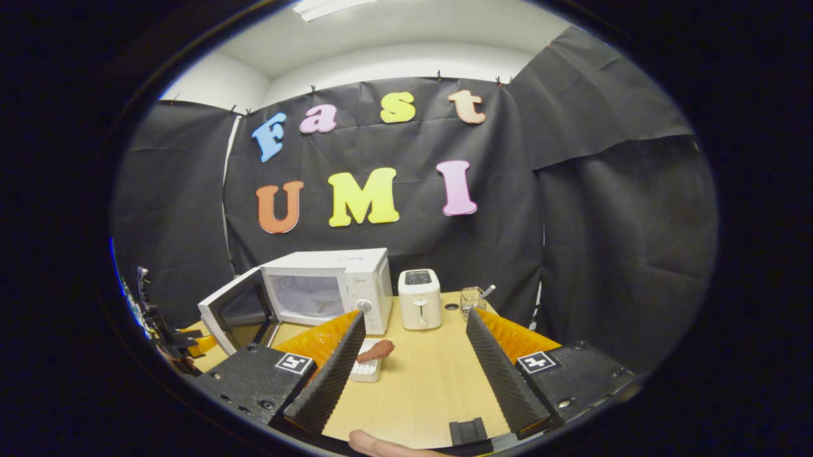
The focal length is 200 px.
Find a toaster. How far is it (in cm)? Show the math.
Pixel: (419, 298)
Edge pixels: (399, 302), (442, 297)
Apparent size = sqrt((442 - 399)^2 + (302 - 297)^2) = 43 px
Actual size ≈ 13.0 cm
Distance from the camera = focal length * actual size / apparent size = 200 * 13.0 / 43 = 60.5 cm
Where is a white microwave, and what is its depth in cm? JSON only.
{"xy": [356, 279], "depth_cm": 52.6}
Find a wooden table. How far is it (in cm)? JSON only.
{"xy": [419, 387], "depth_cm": 32.3}
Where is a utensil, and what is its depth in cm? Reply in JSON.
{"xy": [470, 299], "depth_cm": 63.2}
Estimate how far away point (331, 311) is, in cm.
64.9
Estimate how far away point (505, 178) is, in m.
0.931
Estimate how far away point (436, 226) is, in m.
0.974
